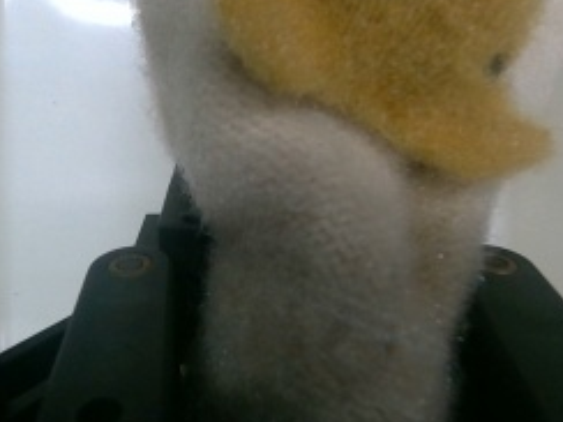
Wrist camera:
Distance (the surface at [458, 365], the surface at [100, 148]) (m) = 0.14
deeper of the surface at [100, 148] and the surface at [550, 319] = surface at [100, 148]
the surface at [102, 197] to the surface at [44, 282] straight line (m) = 0.04
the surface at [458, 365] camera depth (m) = 0.07
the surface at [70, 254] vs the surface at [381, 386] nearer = surface at [381, 386]
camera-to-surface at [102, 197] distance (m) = 0.17
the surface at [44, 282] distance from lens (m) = 0.17
